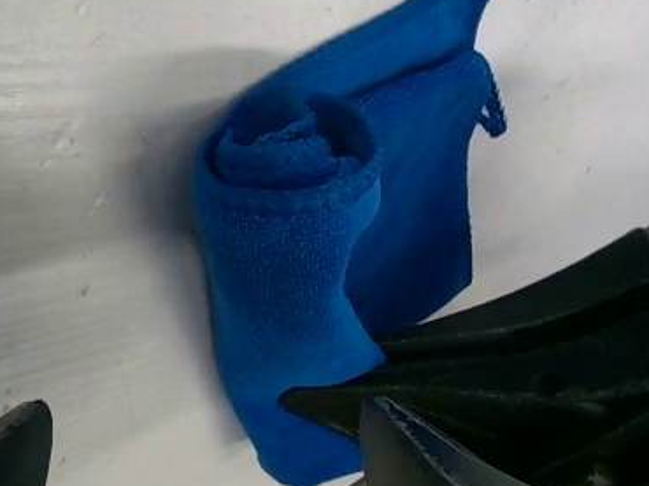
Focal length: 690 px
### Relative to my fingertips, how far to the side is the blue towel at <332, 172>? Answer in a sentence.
The left/right displacement of the blue towel at <332, 172> relative to the tool tip is 2.9 cm right.

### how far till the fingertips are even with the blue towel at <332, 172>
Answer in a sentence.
The blue towel at <332, 172> lies ahead of the gripper tips, along the gripper axis, by 5.0 cm.

